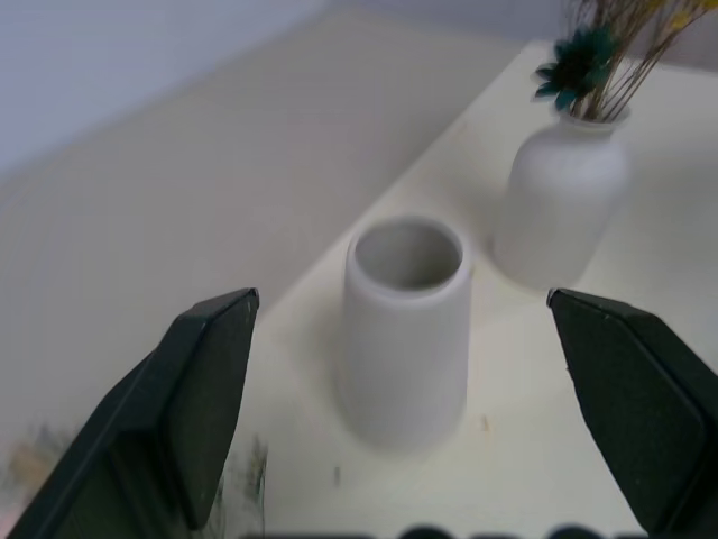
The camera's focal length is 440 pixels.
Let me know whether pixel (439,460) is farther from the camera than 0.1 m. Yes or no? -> Yes.
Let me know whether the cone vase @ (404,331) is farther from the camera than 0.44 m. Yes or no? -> No.
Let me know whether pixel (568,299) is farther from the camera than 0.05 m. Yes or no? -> Yes.
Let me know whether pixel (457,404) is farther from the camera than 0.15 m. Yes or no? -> Yes.
